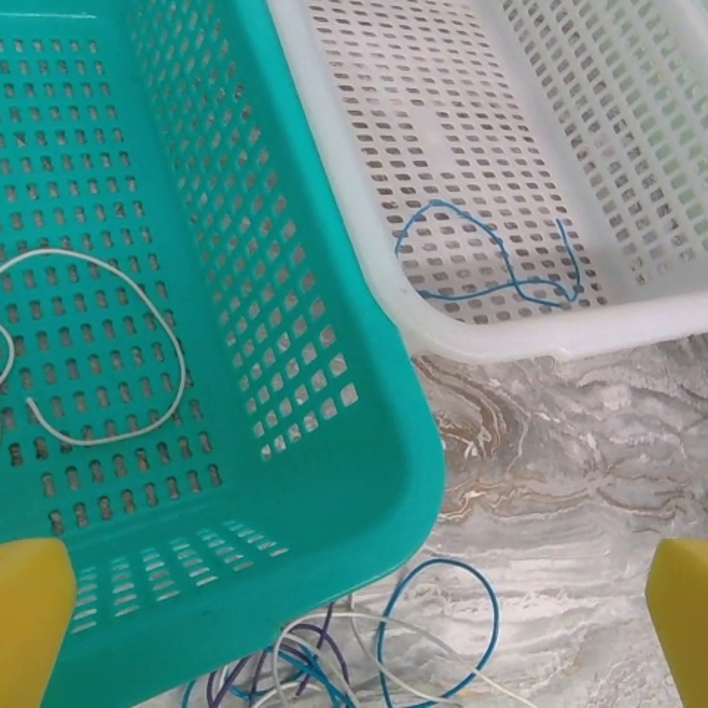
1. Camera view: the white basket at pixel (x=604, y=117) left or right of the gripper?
right
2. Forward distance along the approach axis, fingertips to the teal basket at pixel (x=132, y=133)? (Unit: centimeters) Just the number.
24.6
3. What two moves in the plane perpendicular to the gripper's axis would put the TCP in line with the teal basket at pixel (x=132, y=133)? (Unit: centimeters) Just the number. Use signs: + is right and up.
(-11.7, 4.7)
